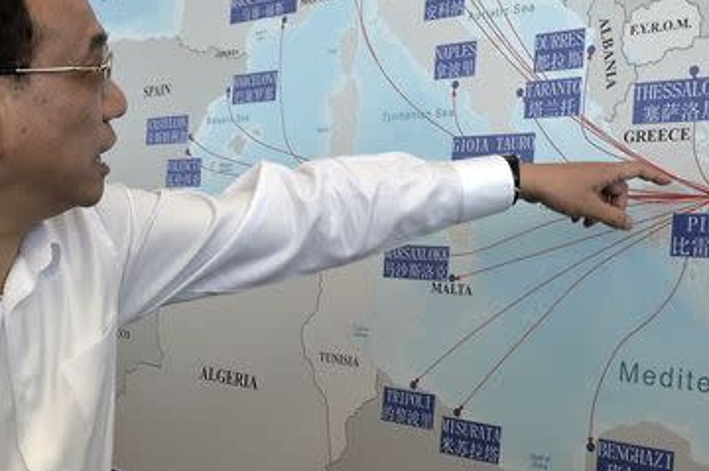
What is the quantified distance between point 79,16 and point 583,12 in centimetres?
60

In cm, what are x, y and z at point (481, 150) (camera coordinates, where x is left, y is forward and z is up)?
(-17, 134, 12)

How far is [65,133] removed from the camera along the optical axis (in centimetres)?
108

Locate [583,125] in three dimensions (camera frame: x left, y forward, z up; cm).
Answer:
(-29, 123, 14)

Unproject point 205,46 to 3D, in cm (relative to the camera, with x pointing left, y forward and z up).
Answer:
(27, 181, 34)

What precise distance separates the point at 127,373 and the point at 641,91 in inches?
47.3

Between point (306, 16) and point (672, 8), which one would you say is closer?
point (672, 8)

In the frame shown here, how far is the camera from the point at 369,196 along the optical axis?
1204mm

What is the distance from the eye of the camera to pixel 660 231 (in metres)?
1.15

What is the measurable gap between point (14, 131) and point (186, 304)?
804 millimetres

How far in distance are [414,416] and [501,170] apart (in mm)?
421

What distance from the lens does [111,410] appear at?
1264 millimetres

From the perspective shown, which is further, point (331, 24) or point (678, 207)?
point (331, 24)

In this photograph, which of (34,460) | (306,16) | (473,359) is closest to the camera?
(34,460)

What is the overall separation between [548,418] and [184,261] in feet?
1.64

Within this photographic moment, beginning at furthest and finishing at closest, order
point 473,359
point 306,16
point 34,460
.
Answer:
point 306,16
point 473,359
point 34,460

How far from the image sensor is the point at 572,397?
4.05 feet

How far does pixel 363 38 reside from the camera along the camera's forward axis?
1508 millimetres

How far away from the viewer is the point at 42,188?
3.60 feet

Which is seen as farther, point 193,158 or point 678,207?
point 193,158

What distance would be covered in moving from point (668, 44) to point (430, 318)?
50cm

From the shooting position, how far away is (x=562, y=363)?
4.09 ft

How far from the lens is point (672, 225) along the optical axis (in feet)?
3.74
